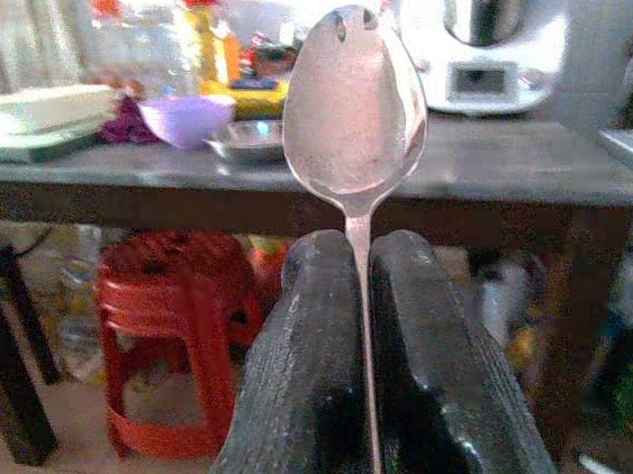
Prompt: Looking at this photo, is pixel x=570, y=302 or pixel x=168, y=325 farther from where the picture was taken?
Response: pixel x=168, y=325

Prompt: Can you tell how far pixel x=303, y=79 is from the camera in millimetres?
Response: 128

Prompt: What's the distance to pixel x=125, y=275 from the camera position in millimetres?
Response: 867

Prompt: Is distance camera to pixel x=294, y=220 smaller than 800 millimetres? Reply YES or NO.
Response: YES

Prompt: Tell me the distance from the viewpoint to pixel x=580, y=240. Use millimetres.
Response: 514

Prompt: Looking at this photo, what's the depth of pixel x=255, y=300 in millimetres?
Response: 1059

